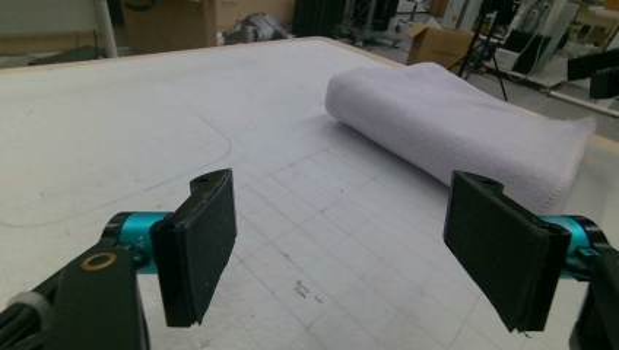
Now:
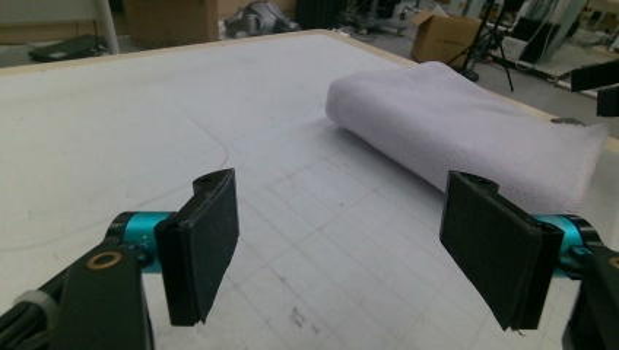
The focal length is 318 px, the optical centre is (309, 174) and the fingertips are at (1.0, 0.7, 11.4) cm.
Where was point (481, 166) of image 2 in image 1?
[474, 152]
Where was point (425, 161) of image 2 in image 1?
[421, 149]
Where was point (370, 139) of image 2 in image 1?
[368, 132]
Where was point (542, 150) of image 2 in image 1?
[533, 140]
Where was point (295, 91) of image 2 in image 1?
[295, 90]
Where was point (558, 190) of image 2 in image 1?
[548, 172]
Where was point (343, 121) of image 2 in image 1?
[342, 115]
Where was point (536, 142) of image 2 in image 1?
[527, 133]
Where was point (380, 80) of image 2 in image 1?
[377, 77]
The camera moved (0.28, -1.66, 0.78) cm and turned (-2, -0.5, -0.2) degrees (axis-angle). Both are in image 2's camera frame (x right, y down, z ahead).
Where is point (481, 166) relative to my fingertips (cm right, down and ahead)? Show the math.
Same point in image 1: (474, 152)
Lens distortion: small
Without the rotation = (474, 152) rotated by (2, 0.5, 0.2) degrees = (478, 141)
Disparity in y = 141 − 166 = -25 px
Pixels from centre = 141 − 174 = -33 px
Depth = (focal length × move down − pixels from centre × move ahead) ÷ disparity = (318 × (-1.66) − (-33) × 0.78) ÷ (-25) = (-527.88 − (-25.74)) ÷ (-25) = -502.14 ÷ (-25) = 20.1 cm
Right of the camera = (x − centre x) × depth ÷ focal length = (481 − 309) × 20.1 ÷ 318 = 10.9 cm
Down from the camera = (y − centre y) × depth ÷ focal length = (166 − 174) × 20.1 ÷ 318 = -0.5 cm
Offset = (right, down, depth) − fingertips = (10.9, -0.5, 20.1) − (1.0, 0.7, 11.4) = (9.9, -1.2, 8.7) cm
Between the fingers? no
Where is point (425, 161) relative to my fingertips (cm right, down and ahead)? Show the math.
Same point in image 1: (421, 149)
Lens distortion: small
Without the rotation = (421, 149) rotated by (2, 0.5, 0.2) degrees = (425, 138)
Disparity in y = 138 − 161 = -23 px
Pixels from centre = 138 − 174 = -36 px
Depth = (focal length × move down − pixels from centre × move ahead) ÷ disparity = (318 × (-1.66) − (-36) × 0.78) ÷ (-23) = (-527.88 − (-28.08)) ÷ (-23) = -499.8 ÷ (-23) = 21.7 cm
Right of the camera = (x − centre x) × depth ÷ focal length = (425 − 309) × 21.7 ÷ 318 = 7.9 cm
Down from the camera = (y − centre y) × depth ÷ focal length = (161 − 174) × 21.7 ÷ 318 = -0.9 cm
Offset = (right, down, depth) − fingertips = (7.9, -0.9, 21.7) − (1.0, 0.7, 11.4) = (6.9, -1.6, 10.3) cm
Between the fingers? no
